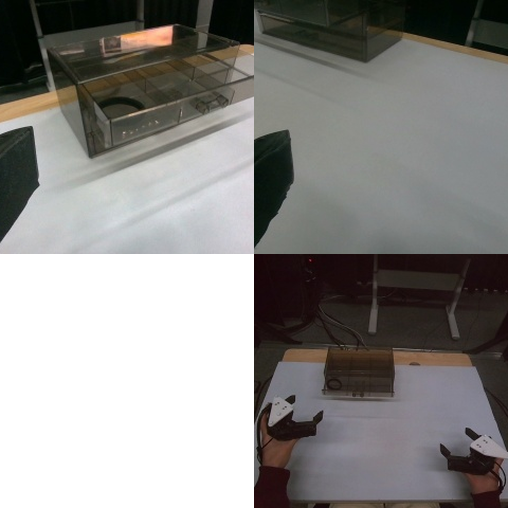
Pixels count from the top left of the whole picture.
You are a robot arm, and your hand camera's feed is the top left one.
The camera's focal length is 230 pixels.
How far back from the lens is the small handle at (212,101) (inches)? Estimated at 9.2in.
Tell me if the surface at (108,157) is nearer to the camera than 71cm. Yep.
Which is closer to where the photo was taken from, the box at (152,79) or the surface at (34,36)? The box at (152,79) sits closer.
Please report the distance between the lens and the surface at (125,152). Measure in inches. Depth: 11.8in.
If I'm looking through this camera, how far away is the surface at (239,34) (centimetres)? That's 123.4cm.
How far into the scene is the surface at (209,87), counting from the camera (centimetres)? Roughly 30.7cm from the viewpoint.
